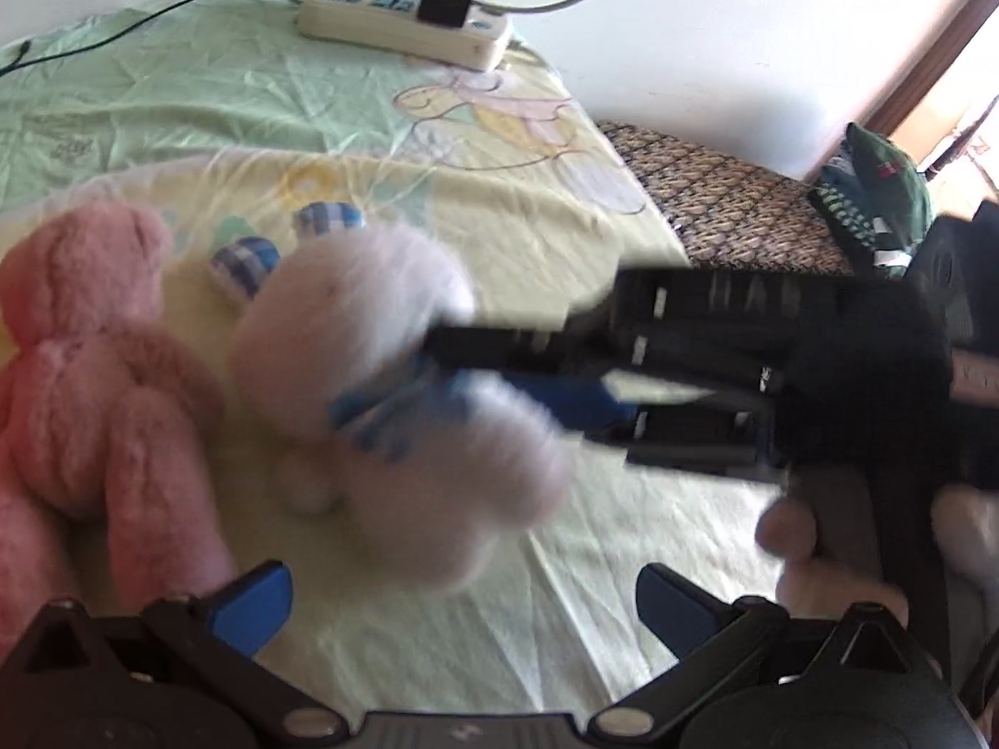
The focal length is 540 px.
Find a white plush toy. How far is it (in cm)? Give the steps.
Location: (435, 463)
Opposite edges: (296, 249), (482, 566)
Size in the image = √((482 − 296)² + (566 − 249)²) = 368 px
Actual size ≈ 11.5 cm
Distance = focal length × actual size / size in the image = 540 × 11.5 / 368 = 16.9 cm
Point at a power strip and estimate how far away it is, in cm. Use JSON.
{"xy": [372, 13], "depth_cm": 30.4}
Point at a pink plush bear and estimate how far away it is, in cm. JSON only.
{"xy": [96, 421], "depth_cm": 12.6}
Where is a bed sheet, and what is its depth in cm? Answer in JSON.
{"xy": [495, 162], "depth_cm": 29.5}
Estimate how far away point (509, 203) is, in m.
0.277
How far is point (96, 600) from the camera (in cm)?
13.8
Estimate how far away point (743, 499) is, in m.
0.238
